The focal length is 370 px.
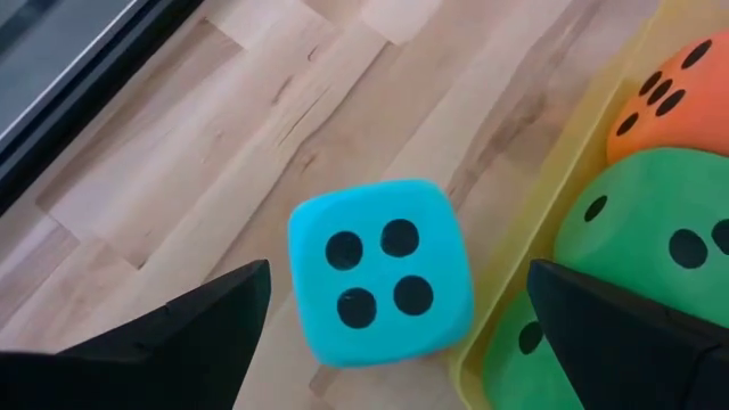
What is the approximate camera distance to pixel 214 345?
0.248ft

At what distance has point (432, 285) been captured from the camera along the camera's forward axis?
6.40 inches

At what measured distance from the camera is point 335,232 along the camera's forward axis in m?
0.17

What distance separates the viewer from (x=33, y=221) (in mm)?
245

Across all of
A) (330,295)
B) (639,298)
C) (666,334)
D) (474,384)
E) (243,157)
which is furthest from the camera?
(243,157)

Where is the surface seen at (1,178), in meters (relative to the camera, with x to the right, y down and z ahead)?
(-0.232, -0.019, 0.232)

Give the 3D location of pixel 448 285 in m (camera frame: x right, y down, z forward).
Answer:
(0.035, 0.034, 0.163)

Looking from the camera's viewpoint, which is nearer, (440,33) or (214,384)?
(214,384)

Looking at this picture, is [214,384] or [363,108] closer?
[214,384]

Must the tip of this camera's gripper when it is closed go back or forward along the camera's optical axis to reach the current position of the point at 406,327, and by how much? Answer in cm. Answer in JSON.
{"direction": "forward", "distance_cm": 5.0}

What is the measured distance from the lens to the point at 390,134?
10.08 inches

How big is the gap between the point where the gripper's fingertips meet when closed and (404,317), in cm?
5.8

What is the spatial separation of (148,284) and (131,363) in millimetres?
218

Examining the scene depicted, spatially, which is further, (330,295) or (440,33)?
(440,33)

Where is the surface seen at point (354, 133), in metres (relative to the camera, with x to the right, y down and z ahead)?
(-0.009, -0.052, 0.256)

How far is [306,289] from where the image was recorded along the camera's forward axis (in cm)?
16.2

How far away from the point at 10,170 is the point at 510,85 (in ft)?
1.11

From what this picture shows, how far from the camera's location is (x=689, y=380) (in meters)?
0.06

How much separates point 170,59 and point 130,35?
0.087ft

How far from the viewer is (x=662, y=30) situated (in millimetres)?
270

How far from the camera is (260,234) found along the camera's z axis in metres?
0.24

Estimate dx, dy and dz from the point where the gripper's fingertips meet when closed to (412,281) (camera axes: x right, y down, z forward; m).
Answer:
(0.010, 0.013, 0.053)

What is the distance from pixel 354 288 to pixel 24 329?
23.1 centimetres

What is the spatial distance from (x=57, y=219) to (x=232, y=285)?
0.24 metres

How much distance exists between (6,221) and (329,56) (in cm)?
24.6

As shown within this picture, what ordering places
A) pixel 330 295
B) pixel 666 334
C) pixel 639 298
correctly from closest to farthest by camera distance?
pixel 666 334
pixel 639 298
pixel 330 295

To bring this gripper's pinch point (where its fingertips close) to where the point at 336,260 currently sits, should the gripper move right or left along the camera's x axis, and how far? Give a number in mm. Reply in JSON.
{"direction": "left", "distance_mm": 24}
